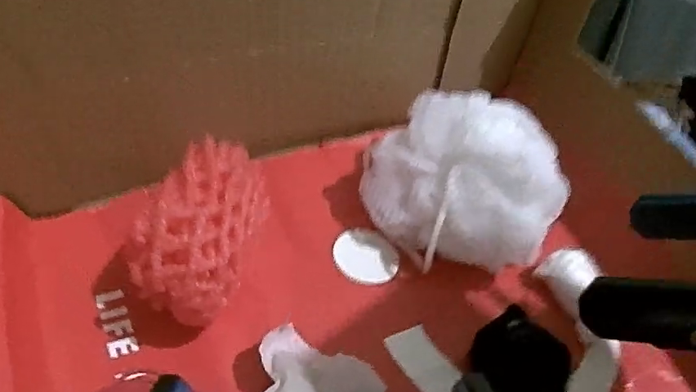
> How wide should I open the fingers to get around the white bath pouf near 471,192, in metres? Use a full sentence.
Width-wise, the white bath pouf near 471,192 comes in at 0.086 metres.
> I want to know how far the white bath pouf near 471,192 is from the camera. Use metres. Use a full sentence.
The depth of the white bath pouf near 471,192 is 0.207 metres.
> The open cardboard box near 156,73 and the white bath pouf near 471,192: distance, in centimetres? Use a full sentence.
The estimated distance from the white bath pouf near 471,192 to the open cardboard box near 156,73 is 14.6 centimetres.
